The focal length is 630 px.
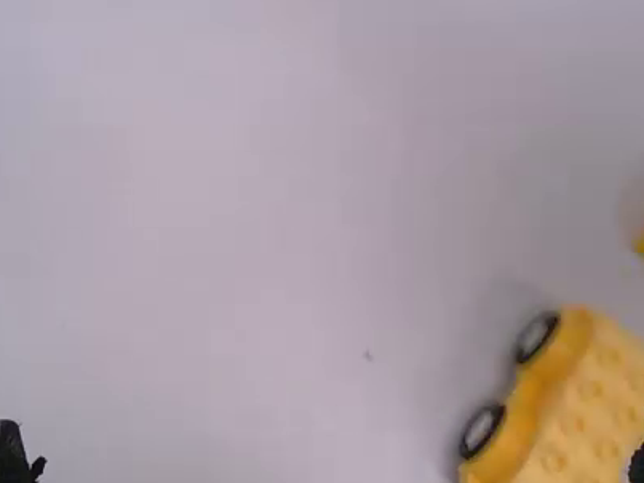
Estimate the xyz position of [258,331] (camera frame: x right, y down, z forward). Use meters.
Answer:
(-0.027, 0.038, 0.265)

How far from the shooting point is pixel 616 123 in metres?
0.33

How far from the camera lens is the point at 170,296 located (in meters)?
0.26

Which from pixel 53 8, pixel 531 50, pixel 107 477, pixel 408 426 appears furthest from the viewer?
pixel 531 50

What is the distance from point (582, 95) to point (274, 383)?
0.23 meters

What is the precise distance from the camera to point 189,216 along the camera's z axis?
0.911ft

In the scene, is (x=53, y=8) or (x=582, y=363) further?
(x=53, y=8)

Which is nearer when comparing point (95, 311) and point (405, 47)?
point (95, 311)

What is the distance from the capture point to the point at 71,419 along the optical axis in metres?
0.24

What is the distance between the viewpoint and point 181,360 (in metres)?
0.26

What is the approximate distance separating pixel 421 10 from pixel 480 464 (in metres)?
0.23

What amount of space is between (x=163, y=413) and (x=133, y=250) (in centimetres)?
7.0

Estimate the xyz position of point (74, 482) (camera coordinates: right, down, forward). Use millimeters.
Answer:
(-93, 91, 235)

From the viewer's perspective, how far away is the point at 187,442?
0.25 metres

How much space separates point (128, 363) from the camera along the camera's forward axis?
9.95 inches

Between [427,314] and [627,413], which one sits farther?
[427,314]

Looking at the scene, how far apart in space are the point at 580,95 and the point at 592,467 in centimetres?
19.9

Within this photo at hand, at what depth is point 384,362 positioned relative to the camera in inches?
10.60

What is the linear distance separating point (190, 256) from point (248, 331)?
1.63 inches

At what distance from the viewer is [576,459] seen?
0.753ft

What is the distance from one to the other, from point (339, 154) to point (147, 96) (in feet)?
0.31

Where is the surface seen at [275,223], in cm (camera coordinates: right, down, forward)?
(-2.1, -0.8, 28.3)

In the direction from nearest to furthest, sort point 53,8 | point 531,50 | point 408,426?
point 408,426
point 53,8
point 531,50
